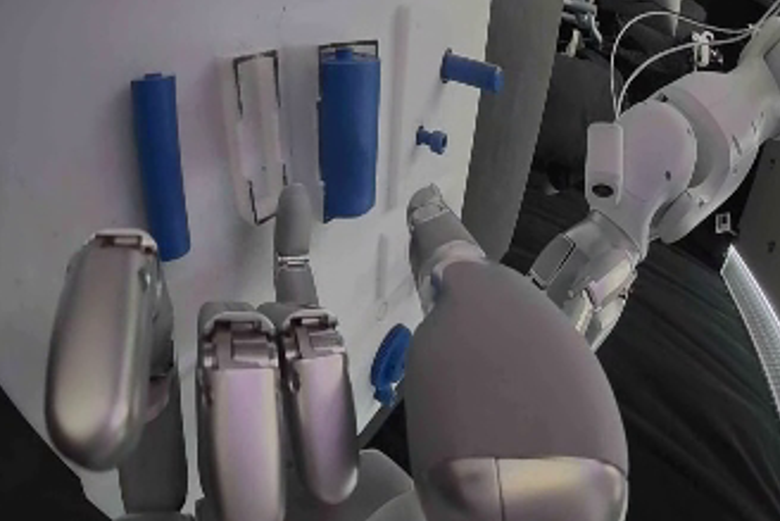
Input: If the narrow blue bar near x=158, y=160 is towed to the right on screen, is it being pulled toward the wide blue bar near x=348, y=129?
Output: yes
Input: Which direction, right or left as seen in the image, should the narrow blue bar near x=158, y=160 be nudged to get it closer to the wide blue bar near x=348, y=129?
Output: right
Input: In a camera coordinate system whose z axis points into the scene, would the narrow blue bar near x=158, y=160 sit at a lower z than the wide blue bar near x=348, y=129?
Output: yes
